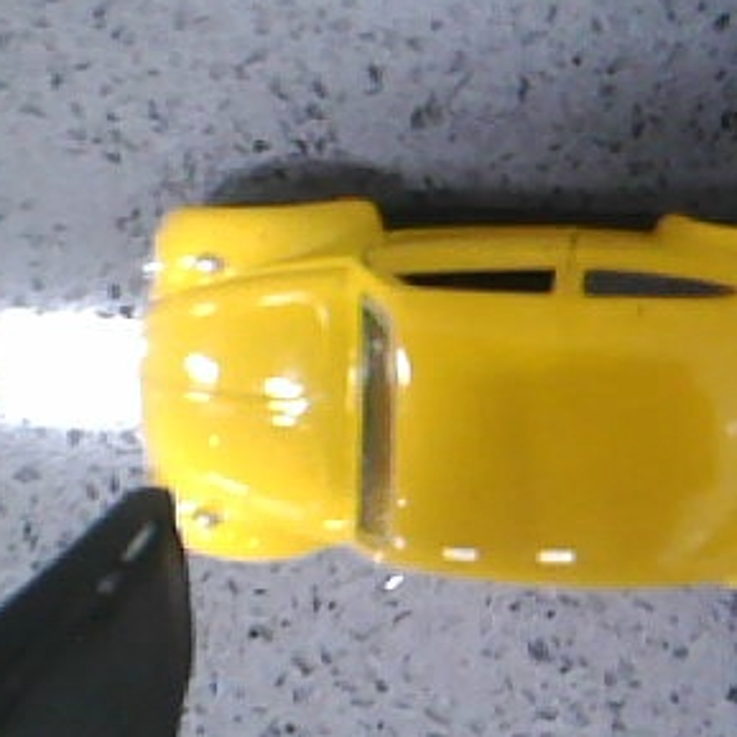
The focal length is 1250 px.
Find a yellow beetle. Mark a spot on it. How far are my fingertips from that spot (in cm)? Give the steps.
Where the fingertips would meet: at (519, 570), depth ≈ 11.7 cm
Yellow beetle: at (485, 401), depth ≈ 15.1 cm
Ahead = object depth - fingertip depth = 15.1 - 11.7 = 3.4 cm
Right of the fingertips ≈ -0.3 cm
Down from the fingertips ≈ -1.1 cm
Total distance = sqrt(ahead^2 + right^2 + down^2) = sqrt(3.4^2 + (-0.3)^2 + (-1.1)^2) = 3.6 cm
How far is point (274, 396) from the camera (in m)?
0.162
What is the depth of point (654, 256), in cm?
15.7
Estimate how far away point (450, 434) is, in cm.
15.3
